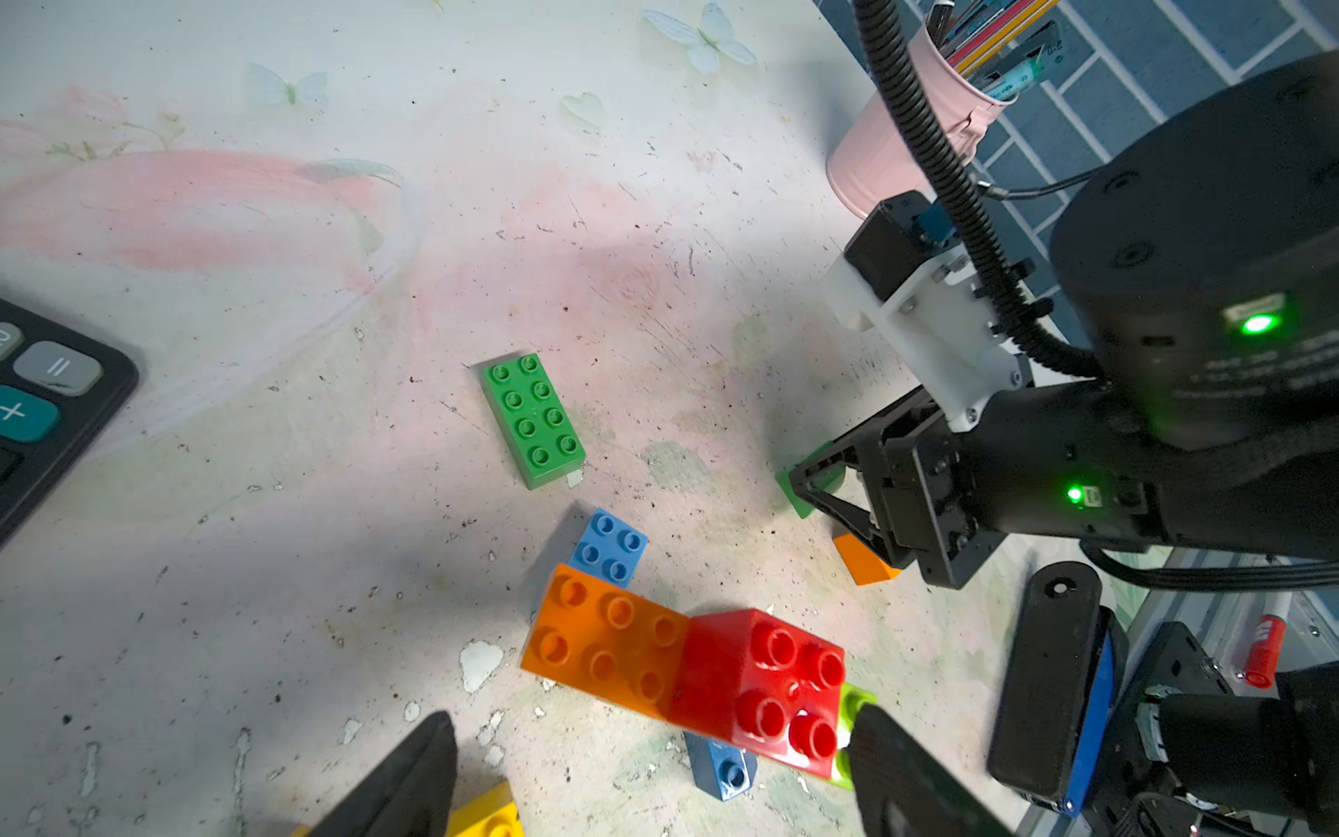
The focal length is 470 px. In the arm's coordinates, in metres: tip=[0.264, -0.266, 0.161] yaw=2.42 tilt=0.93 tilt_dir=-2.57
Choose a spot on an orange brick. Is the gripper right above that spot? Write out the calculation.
Orange brick: at (607, 640)
Where the gripper would land: (593, 700)
Gap right in the picture ≈ 0.003 m
Gap up in the picture ≈ 0.016 m
Picture right, in the arm's axes = (cos(yaw), sin(yaw)) = (cos(2.42), sin(2.42)) = (-0.751, 0.661)
Picture up, in the arm's axes = (-sin(yaw), cos(yaw)) = (-0.661, -0.751)
Move = gap right × picture right + gap up × picture up = 0.003 × (-0.751, 0.661) + 0.016 × (-0.661, -0.751) = (-0.013, -0.010) m
Goal = tip + move = (0.264, -0.266) + (-0.013, -0.010) = (0.251, -0.276) m
Length of the move = √((-0.013)² + (-0.010)²) = 0.016 m
Lined up (within 0.02 m)? 0.016 < 0.02, so yes
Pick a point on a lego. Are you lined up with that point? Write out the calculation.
Lego: at (527, 411)
Where the gripper would land: (593, 700)
Gap right in the picture ≈ -0.025 m
Gap up in the picture ≈ 0.124 m
Picture right, in the arm's axes = (cos(yaw), sin(yaw)) = (cos(2.42), sin(2.42)) = (-0.751, 0.661)
Picture up, in the arm's axes = (-sin(yaw), cos(yaw)) = (-0.661, -0.751)
Move = gap right × picture right + gap up × picture up = -0.025 × (-0.751, 0.661) + 0.124 × (-0.661, -0.751) = (-0.063, -0.110) m
Goal = tip + move = (0.264, -0.266) + (-0.063, -0.110) = (0.201, -0.376) m
Length of the move = √((-0.063)² + (-0.110)²) = 0.127 m
Lined up (within 0.02 m)? 0.127 ≥ 0.02, so no
